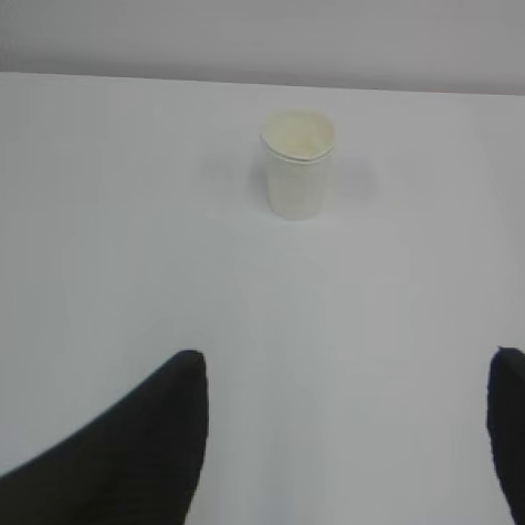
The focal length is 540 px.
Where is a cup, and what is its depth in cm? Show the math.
Location: (297, 137)
Edge pixels: (297, 111), (297, 219)
Span in the image = 219 - 111 = 108 px
True span ~ 10.2 cm
Depth = focal length * true span / span in the image = 540 * 10.2 / 108 = 51.0 cm
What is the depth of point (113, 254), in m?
0.481
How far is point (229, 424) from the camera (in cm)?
38.7
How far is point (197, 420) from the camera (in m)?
0.112
